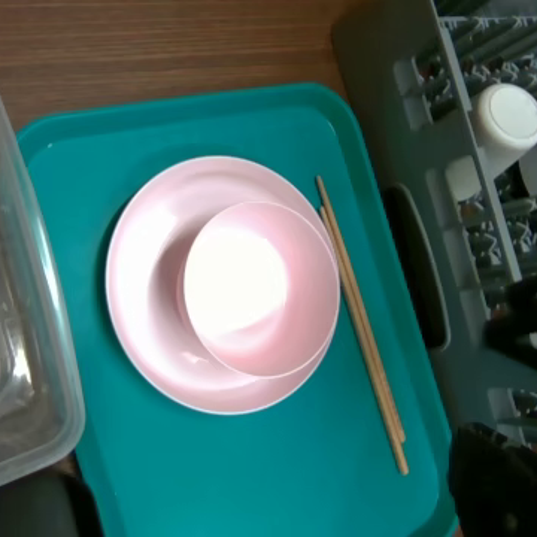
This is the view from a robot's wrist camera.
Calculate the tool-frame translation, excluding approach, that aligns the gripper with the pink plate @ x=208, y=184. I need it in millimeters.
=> left 9 millimeters and down 30 millimeters
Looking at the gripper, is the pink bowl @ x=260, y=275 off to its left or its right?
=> right
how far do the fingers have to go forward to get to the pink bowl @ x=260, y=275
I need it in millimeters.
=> 264 millimeters
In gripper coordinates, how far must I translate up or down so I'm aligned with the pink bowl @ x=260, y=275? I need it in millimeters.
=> down 97 millimeters
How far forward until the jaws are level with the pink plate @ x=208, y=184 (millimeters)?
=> 282 millimeters
